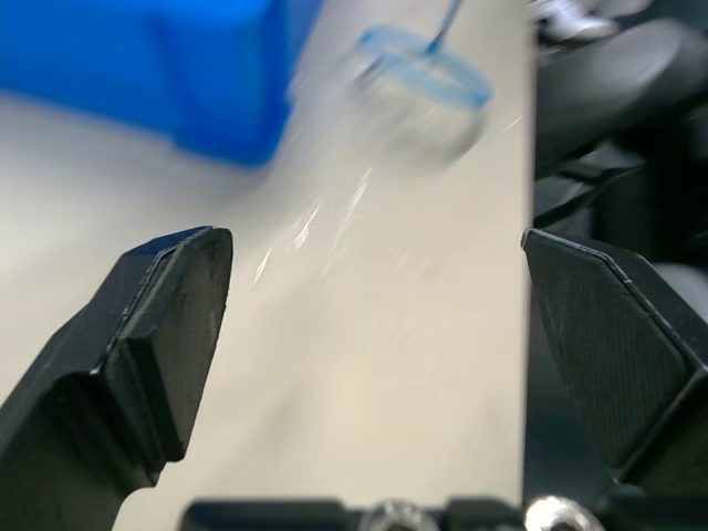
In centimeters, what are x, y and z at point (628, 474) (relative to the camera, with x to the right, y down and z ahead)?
(4.3, 3.3, 6.7)

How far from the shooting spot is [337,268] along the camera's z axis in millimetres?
178

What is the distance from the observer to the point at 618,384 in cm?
6.8

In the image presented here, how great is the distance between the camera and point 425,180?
0.21 metres

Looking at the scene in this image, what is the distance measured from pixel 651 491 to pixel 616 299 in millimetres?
29

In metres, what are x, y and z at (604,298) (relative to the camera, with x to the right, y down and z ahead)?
(0.042, 0.006, 0.071)

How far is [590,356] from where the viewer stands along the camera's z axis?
2.98 inches

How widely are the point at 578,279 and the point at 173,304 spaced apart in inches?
2.74

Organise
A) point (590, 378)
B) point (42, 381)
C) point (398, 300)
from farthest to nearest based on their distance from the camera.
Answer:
point (398, 300), point (590, 378), point (42, 381)

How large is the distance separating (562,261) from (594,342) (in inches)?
0.69

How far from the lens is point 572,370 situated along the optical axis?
0.267 ft

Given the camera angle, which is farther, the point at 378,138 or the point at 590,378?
the point at 378,138

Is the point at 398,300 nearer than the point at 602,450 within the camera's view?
No

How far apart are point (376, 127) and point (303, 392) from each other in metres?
0.14

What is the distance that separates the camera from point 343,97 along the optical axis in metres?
0.23

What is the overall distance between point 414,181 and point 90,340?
0.555 feet

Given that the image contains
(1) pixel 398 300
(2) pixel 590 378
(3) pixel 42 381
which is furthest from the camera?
(1) pixel 398 300

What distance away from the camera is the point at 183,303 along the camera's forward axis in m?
0.07

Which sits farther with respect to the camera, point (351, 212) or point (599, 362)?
point (351, 212)

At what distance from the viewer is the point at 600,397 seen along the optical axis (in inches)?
2.88

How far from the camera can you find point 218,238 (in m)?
0.09

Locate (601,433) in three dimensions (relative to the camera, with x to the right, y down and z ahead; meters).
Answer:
(0.042, 0.029, 0.073)

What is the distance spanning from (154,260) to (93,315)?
13 millimetres
